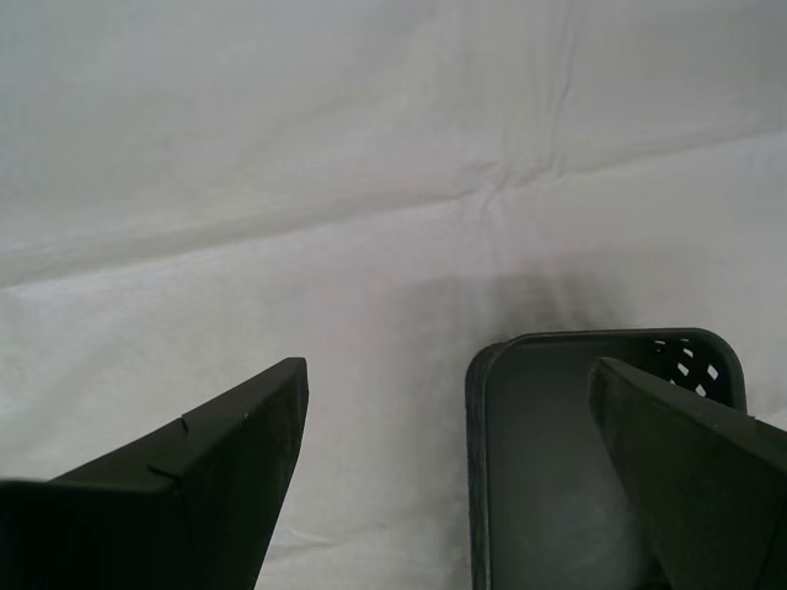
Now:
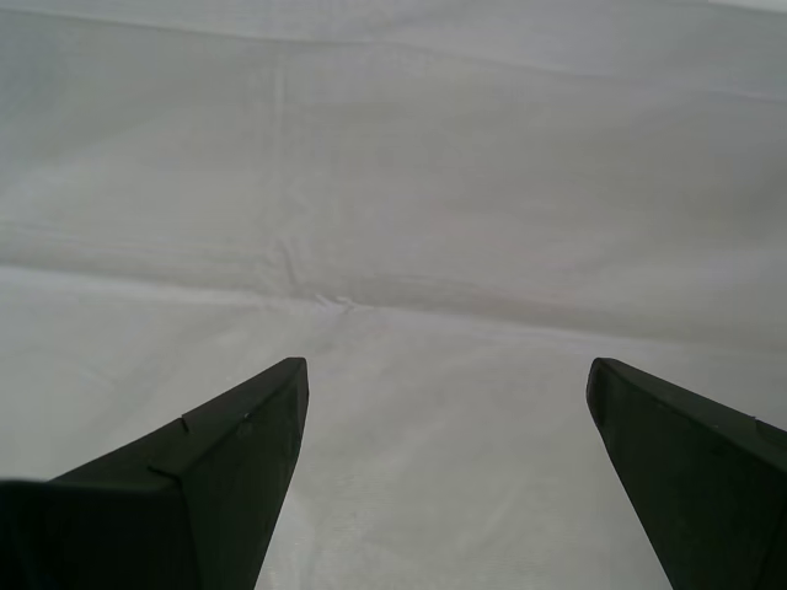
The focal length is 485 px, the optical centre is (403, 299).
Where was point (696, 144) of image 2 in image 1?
[285, 18]
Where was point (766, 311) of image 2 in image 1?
[398, 163]
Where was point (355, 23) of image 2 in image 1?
out of view
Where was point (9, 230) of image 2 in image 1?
out of view
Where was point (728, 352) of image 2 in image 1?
[372, 214]
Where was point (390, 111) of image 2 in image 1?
out of view
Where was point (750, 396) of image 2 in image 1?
[404, 249]
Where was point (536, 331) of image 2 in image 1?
[178, 258]
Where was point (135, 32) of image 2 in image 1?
out of view
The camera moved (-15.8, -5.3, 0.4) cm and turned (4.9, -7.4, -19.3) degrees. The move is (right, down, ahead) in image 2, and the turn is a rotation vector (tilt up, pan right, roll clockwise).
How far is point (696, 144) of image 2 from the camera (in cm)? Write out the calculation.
Same point in image 1: (285, 18)
Lens distortion: small
Corrected for the turn = (285, 18) rotated by (-4.9, 7.4, 19.3) degrees = (439, 61)
Parallax in x = 439 - 696 = -257 px
Pixels from centre = 439 - 403 = 36 px
Depth = (focal length * move right - pixels from centre * move ahead) / parallax = (485 * (-15.8) - 36 * 0.4) / (-257) = (-7663 - 14.4) / (-257) = -7677.4 / (-257) = 29.9 cm
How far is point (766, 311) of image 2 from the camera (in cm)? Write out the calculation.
Same point in image 1: (398, 163)
Lens distortion: small
Corrected for the turn = (398, 163) rotated by (-4.9, 7.4, 19.3) degrees = (497, 221)
Parallax in x = 497 - 766 = -269 px
Pixels from centre = 497 - 403 = 94 px
Depth = (focal length * move right - pixels from centre * move ahead) / parallax = (485 * (-15.8) - 94 * 0.4) / (-269) = (-7663 - 37.6) / (-269) = -7700.6 / (-269) = 28.6 cm
